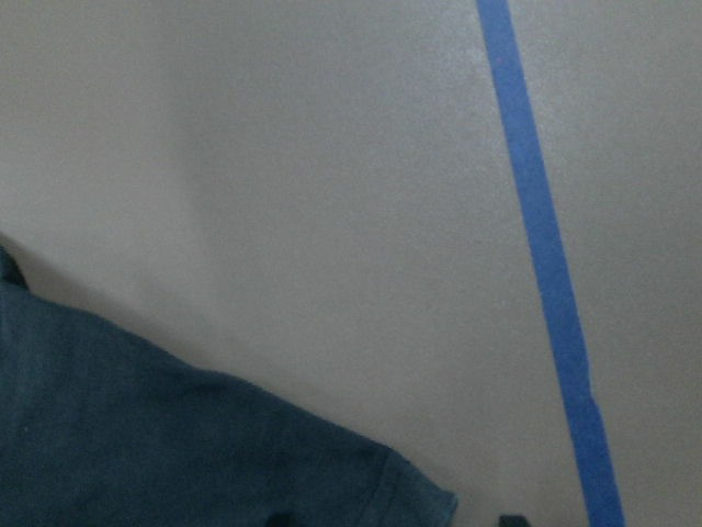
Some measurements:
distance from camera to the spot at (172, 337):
7.5 inches
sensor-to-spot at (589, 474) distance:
6.0 inches
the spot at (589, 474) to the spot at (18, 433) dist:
7.9 inches
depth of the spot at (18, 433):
7.5 inches
